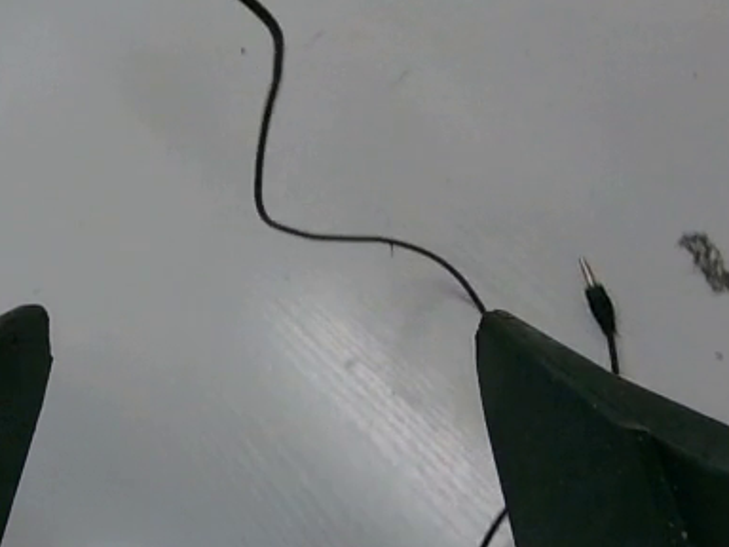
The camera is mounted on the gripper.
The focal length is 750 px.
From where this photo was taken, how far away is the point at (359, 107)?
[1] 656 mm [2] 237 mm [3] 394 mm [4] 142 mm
3
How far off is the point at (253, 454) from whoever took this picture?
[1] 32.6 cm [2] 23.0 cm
1
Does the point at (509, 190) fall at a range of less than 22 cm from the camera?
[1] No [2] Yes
1
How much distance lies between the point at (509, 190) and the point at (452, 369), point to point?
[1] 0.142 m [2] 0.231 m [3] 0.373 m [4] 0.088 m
4
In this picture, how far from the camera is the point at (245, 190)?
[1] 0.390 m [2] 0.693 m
1
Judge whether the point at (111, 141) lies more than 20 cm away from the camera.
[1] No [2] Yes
2
